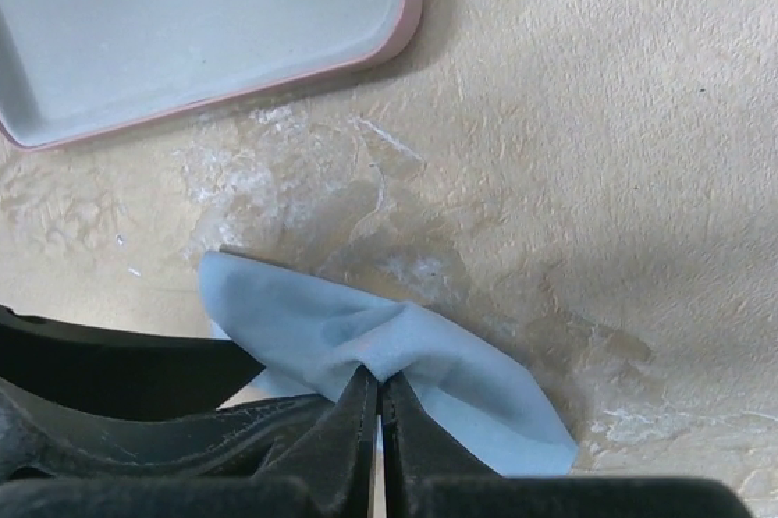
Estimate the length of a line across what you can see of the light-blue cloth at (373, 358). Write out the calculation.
Real size ≈ 12.6 cm
Endpoints: (202, 298), (564, 426)
Apparent size = √((564 - 202)² + (426 - 298)²) = 384 px
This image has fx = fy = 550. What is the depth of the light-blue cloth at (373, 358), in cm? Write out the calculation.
Depth = focal length · real size / apparent size = 550 · 12.6 / 384 = 18.0 cm
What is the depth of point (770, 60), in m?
0.111
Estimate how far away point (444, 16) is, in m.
0.133
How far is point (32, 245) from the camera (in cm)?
23.5
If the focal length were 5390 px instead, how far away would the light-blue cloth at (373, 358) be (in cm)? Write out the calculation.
Depth = focal length · real size / apparent size = 5390 · 12.6 / 384 = 176.9 cm
